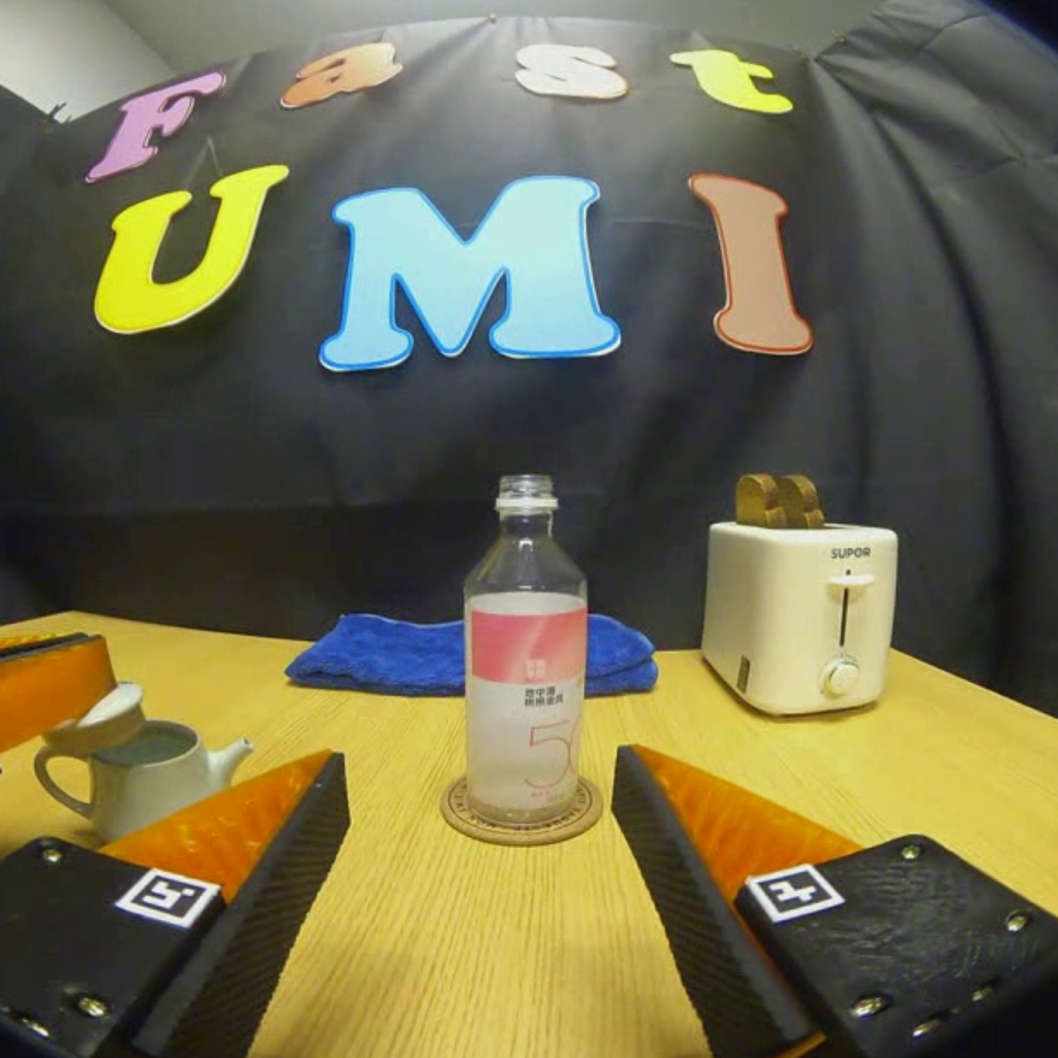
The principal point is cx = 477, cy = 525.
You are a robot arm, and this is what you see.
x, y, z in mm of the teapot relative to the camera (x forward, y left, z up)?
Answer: [190, 142, -123]
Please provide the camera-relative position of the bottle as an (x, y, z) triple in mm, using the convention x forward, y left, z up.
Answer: [246, -21, -31]
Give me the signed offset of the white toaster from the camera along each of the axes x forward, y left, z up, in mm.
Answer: [357, -240, -47]
